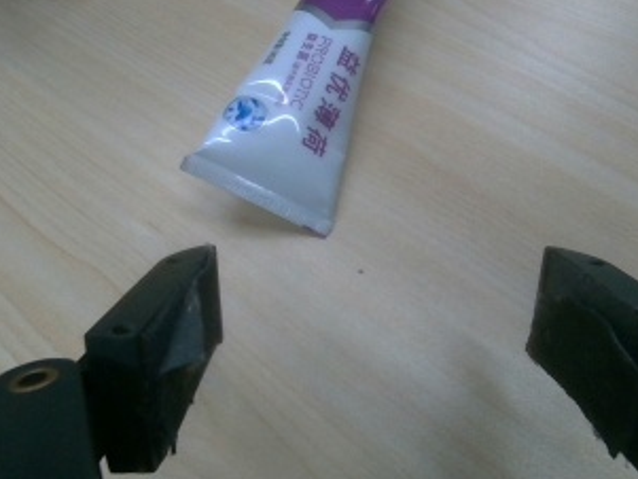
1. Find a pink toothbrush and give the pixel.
Not in this picture.
2. Locate the toothpaste tube with one point.
x=310, y=123
